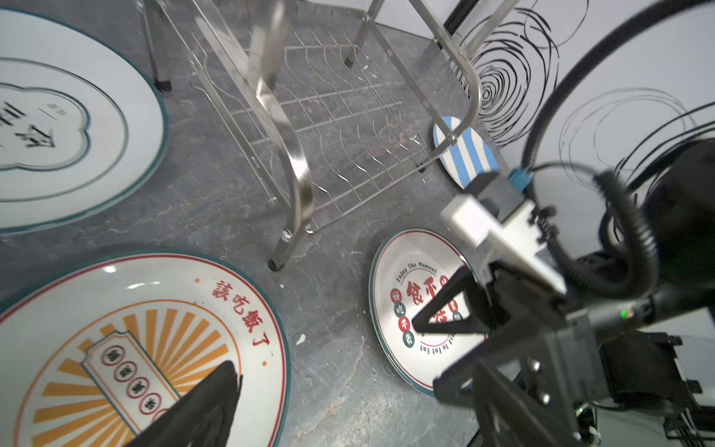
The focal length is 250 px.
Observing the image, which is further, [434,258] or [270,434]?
[434,258]

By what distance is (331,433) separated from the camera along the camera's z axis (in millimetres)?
233

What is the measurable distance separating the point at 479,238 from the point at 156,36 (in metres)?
0.330

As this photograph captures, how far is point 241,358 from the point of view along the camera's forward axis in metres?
0.216

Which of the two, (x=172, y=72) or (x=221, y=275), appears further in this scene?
(x=172, y=72)

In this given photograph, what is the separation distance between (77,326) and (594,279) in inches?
14.38

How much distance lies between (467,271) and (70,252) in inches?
13.18

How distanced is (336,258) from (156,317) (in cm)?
17.5

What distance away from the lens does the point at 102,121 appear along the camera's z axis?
0.770ft

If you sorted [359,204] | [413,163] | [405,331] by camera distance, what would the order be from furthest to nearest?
[413,163] → [359,204] → [405,331]

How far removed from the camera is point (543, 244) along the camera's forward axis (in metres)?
0.187

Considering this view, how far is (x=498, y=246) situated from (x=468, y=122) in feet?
0.783

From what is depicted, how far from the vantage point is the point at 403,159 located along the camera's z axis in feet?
1.449

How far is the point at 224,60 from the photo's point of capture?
0.510 feet

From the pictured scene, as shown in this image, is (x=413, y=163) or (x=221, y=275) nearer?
(x=221, y=275)

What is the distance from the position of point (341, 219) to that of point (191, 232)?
16.7cm

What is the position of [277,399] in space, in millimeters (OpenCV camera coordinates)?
(-66, 136, 205)

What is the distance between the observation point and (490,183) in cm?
17.6

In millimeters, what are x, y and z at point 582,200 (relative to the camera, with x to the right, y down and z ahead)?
(526, -51, 590)

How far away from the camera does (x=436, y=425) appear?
0.286m

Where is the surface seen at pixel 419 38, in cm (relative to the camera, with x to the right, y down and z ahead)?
(16.8, -46.5, 68.7)

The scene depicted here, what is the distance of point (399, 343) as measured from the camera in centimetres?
30.0

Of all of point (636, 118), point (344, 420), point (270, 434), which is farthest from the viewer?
point (636, 118)
